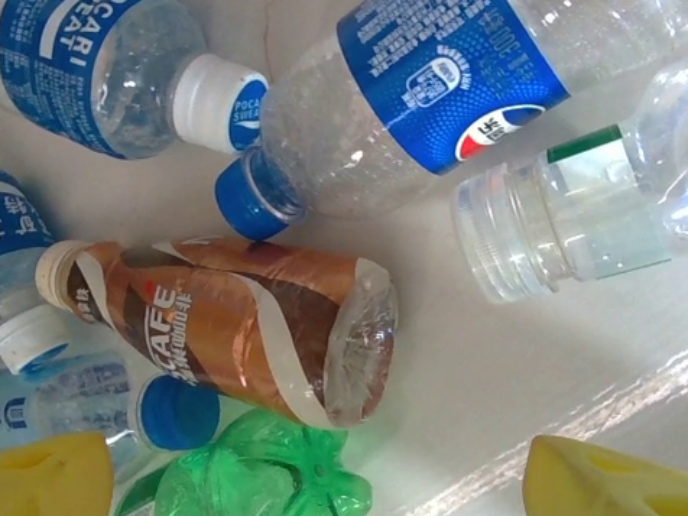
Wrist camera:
What is the depth value of point (301,333)?
A: 0.516 m
B: 0.171 m
C: 0.297 m
Answer: B
Please report the distance between the lens and point (661,294).
A: 0.189 m
B: 0.063 m
C: 0.327 m
D: 0.109 m
Answer: A
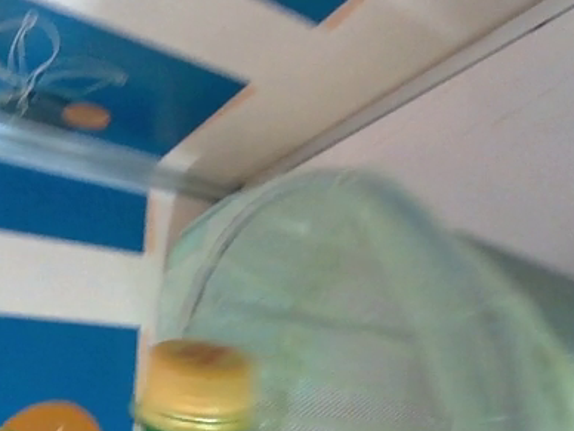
What is the depth value of point (490,156)?
A: 1.702 m
B: 0.969 m
C: 0.552 m
D: 2.989 m
Answer: C
Please report the distance between the lens and point (89,415).
A: 1.271 m
B: 0.752 m
Answer: B
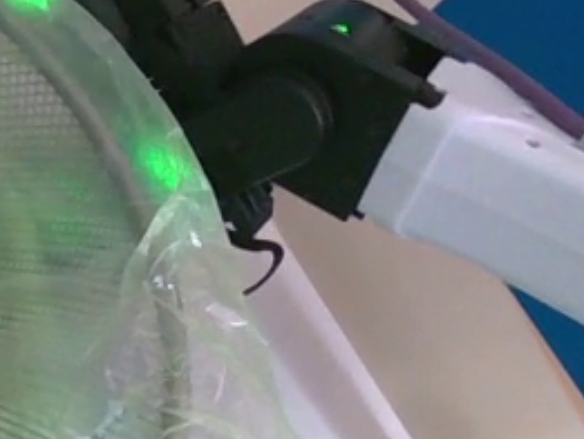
What is the depth value of point (242,16)?
A: 0.361 m
B: 1.427 m
C: 0.571 m
D: 0.902 m
Answer: D
Please report the distance between the lens and point (227,59).
A: 0.577 m
B: 0.327 m
Answer: B
